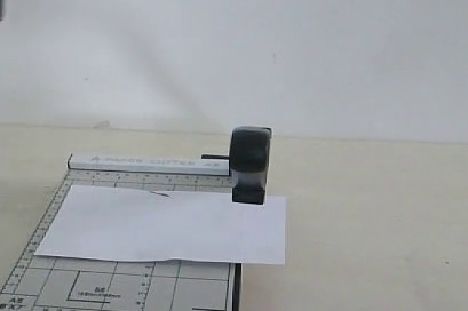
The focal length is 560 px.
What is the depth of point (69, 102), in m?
0.700
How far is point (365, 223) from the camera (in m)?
0.542
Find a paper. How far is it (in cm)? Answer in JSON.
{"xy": [171, 225], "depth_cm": 48.5}
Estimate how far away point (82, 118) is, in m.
0.711
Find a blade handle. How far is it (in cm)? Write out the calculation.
Pixel: (251, 165)
Edges: (228, 162), (268, 166)
Size in pixels = √((268 − 228)² + (166 − 162)²) = 40 px
Actual size ≈ 2.4 cm
Depth = focal length × actual size / size in pixels = 560 × 2.4 / 40 = 33.6 cm
